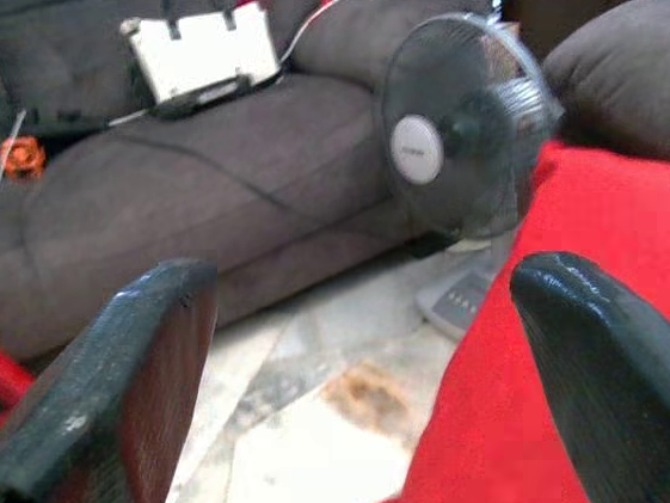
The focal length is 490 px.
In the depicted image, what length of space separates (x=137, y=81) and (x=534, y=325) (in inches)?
48.01

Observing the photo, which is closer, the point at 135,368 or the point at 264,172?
the point at 135,368

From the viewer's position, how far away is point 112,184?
2.733 feet

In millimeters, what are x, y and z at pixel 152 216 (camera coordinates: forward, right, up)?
(821, -309, 59)

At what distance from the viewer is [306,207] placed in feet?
2.981

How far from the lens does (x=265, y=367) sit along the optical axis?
39.29 inches

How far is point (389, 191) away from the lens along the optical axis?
3.241 ft

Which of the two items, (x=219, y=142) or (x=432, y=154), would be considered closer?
(x=432, y=154)

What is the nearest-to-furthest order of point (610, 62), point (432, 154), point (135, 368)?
point (135, 368) < point (610, 62) < point (432, 154)

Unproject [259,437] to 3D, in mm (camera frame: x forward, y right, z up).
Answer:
(863, -134, -329)

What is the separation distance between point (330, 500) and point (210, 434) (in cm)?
26.8

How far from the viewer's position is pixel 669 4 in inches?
18.44

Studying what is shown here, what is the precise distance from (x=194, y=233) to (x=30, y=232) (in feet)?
0.848

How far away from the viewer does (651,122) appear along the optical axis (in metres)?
0.441

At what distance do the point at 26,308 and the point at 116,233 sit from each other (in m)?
0.185

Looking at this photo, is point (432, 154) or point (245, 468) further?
point (245, 468)

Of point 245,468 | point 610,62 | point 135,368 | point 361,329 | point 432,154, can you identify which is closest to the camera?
point 135,368

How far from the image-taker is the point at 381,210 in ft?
3.338

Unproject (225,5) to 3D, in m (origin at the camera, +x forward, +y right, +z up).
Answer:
(1.168, -0.266, 0.594)

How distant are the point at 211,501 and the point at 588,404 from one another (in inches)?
32.80

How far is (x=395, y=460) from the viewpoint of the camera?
77.8 cm

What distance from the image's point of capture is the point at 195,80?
3.451ft

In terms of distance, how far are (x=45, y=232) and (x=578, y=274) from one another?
0.876 metres
